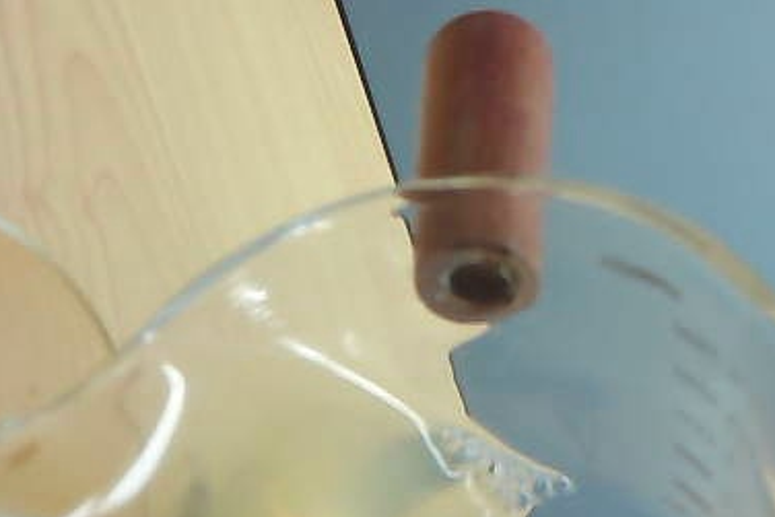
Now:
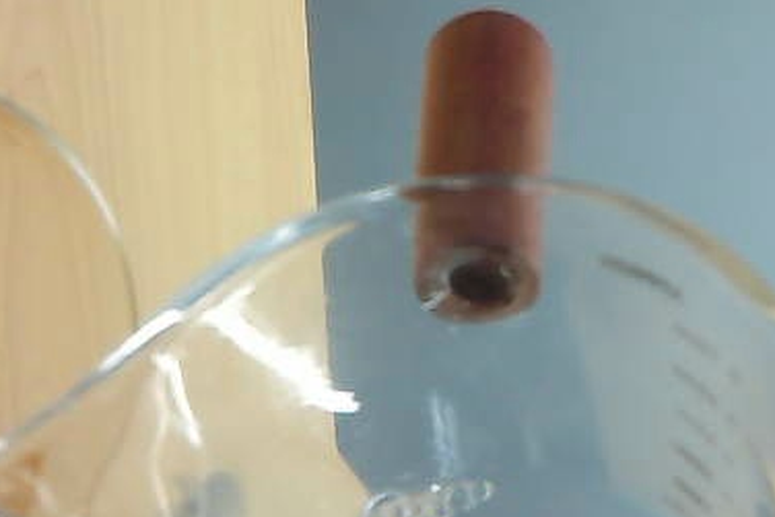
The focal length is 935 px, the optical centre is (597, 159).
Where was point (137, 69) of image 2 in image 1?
[201, 146]
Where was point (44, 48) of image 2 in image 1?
[107, 149]
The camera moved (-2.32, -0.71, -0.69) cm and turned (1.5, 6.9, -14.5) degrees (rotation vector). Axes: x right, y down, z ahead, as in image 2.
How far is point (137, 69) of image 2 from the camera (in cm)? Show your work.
Same point in image 1: (201, 146)
Lens distortion: small
Corrected for the turn = (201, 146) rotated by (-1.5, -6.9, 14.5) degrees = (76, 51)
Shift in x = 76 − 137 = -61 px
Pixels from centre = 76 − 597 = -521 px
Depth = (focal length × move right − pixels from centre × move ahead) ÷ shift = (935 × (-2.32) − (-521) × (-0.69)) ÷ (-61) = (-2169.2 − 359.49) ÷ (-61) = -2528.69 ÷ (-61) = 41.5 cm
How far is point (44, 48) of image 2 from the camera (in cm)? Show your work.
Same point in image 1: (107, 149)
Lens distortion: small
Corrected for the turn = (107, 149) rotated by (-1.5, -6.9, 14.5) degrees = (-28, 27)
Shift in x = -28 − 44 = -72 px
Pixels from centre = -28 − 597 = -625 px
Depth = (focal length × move right − pixels from centre × move ahead) ÷ shift = (935 × (-2.32) − (-625) × (-0.69)) ÷ (-72) = (-2169.2 − 431.25) ÷ (-72) = -2600.45 ÷ (-72) = 36.1 cm
